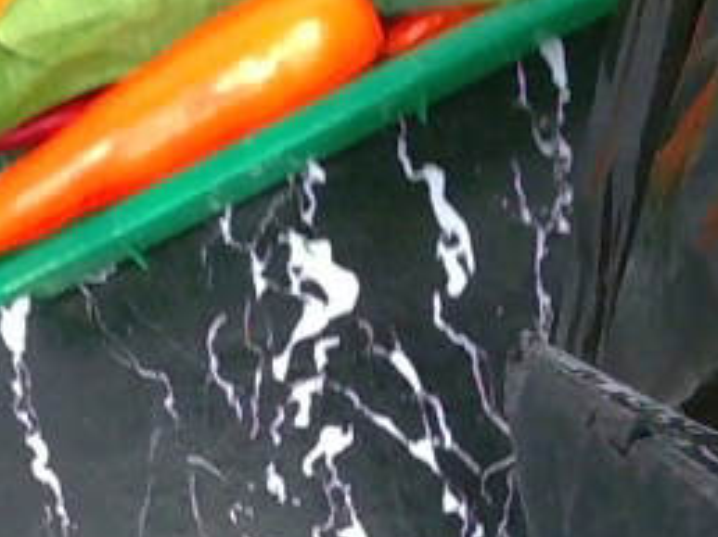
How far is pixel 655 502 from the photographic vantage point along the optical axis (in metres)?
0.107

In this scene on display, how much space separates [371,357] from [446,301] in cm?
3.6

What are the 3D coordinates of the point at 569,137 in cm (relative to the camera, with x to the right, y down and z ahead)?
(8.1, -5.2, 44.0)

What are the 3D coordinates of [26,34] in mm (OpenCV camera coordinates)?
(-118, -83, 372)

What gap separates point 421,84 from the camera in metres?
0.386

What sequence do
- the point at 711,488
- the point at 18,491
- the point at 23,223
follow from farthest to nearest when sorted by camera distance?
the point at 18,491 → the point at 23,223 → the point at 711,488

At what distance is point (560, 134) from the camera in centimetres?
44.0

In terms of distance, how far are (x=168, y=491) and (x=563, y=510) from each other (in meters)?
0.302

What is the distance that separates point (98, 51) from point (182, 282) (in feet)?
0.330

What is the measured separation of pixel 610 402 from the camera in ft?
0.401

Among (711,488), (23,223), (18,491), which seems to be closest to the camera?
(711,488)

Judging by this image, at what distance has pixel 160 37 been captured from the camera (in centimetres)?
39.1

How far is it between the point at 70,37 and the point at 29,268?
0.085 m

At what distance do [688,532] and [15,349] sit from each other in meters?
0.369

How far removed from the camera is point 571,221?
43.1 cm

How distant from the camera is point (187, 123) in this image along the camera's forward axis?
0.371m

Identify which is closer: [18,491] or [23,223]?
[23,223]

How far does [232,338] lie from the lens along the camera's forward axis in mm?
426

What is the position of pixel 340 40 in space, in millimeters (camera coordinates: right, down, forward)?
(-7, -79, 377)

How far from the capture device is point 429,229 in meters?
0.433

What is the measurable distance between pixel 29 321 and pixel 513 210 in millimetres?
198

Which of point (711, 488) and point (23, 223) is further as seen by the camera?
point (23, 223)
